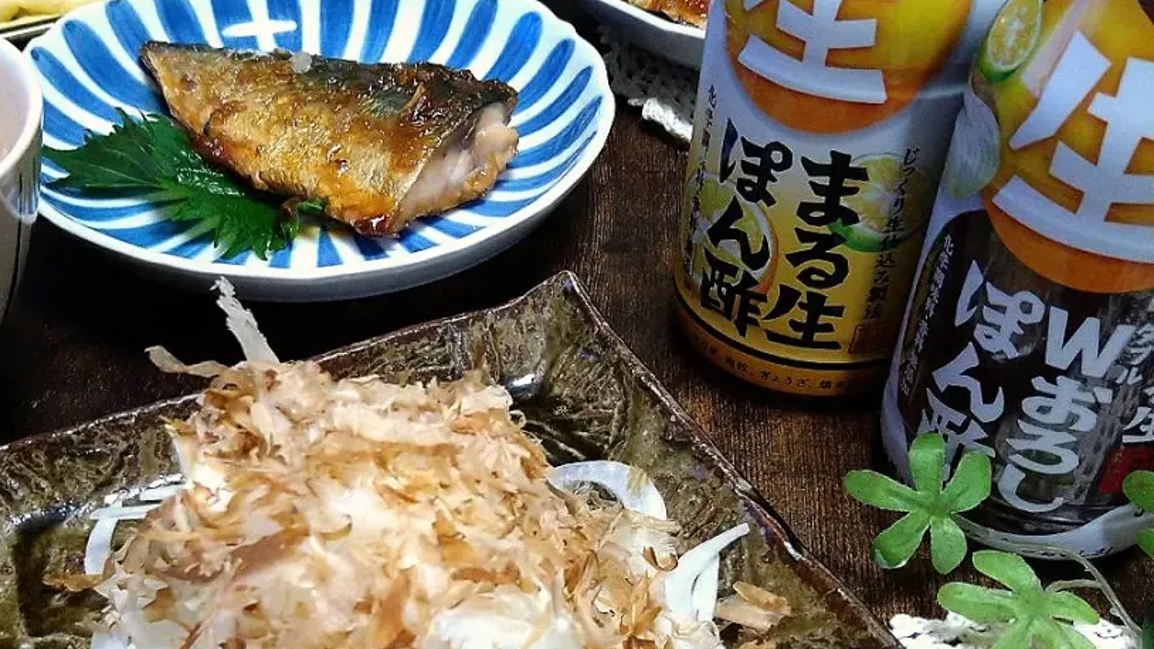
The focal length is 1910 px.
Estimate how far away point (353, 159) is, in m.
0.495
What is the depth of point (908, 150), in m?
0.416
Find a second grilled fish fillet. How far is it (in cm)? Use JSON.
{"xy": [342, 128], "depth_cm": 50.4}
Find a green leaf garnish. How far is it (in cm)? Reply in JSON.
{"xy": [180, 184], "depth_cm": 50.1}
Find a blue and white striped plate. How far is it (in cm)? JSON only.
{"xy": [326, 29], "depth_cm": 56.7}
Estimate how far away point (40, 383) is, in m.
0.466
